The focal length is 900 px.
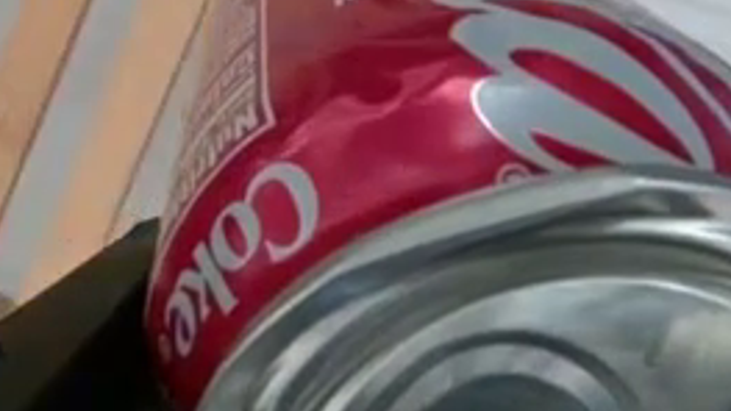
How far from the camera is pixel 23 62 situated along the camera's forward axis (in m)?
0.223

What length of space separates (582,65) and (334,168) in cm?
2.2

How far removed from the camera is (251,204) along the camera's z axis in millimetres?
75

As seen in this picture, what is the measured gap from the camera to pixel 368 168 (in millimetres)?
71

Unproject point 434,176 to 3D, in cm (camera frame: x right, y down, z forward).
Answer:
(0.5, -0.2, 7.0)

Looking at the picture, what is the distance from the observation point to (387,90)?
73mm

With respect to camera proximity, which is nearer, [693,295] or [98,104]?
[693,295]

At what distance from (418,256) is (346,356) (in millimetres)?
10

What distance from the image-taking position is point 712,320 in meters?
0.071

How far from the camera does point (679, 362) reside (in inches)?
2.87

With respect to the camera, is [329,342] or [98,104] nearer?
[329,342]

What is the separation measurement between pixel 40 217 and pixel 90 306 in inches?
6.37

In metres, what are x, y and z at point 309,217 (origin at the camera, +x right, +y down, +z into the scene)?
(-0.004, 0.001, 0.072)

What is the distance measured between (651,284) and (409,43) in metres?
0.028

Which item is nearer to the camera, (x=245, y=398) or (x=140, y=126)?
(x=245, y=398)

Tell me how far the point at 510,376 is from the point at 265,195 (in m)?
0.024

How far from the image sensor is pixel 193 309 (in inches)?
3.10

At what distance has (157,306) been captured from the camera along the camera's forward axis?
0.082m

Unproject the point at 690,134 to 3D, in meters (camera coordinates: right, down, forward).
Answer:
(0.026, -0.006, 0.072)

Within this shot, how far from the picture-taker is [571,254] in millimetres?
69

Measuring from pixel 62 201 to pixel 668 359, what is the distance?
18.5 cm
